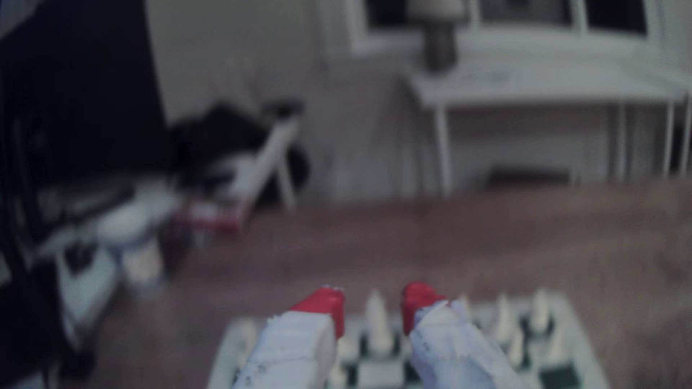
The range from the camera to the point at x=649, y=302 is 35.0 centimeters.
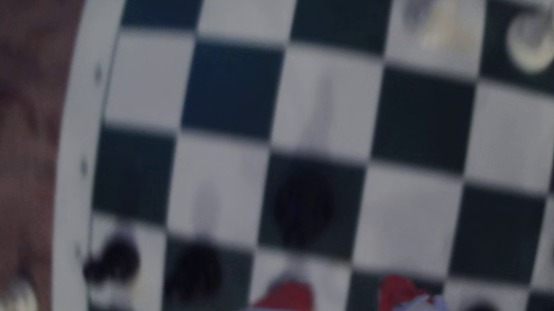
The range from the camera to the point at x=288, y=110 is 18.2 centimeters.
